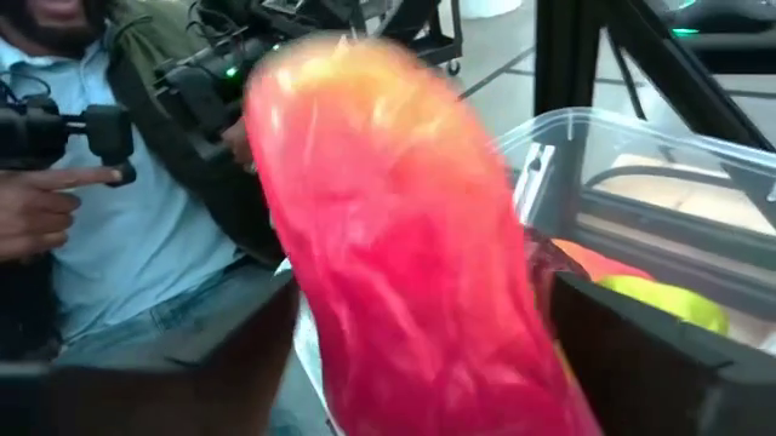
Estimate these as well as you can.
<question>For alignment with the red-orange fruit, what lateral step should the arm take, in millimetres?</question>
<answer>Close to 8 millimeters to the left.</answer>
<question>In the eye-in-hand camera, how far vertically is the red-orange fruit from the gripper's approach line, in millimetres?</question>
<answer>It's 21 millimeters up.</answer>
